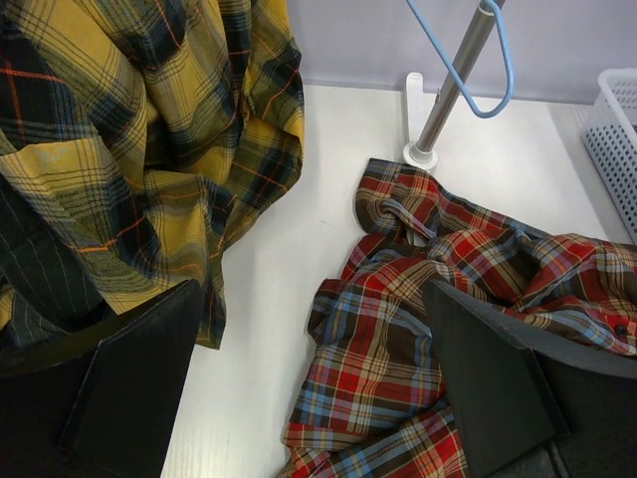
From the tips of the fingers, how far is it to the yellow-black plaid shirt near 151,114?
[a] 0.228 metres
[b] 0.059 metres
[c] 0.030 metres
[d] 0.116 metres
[a] 0.228 metres

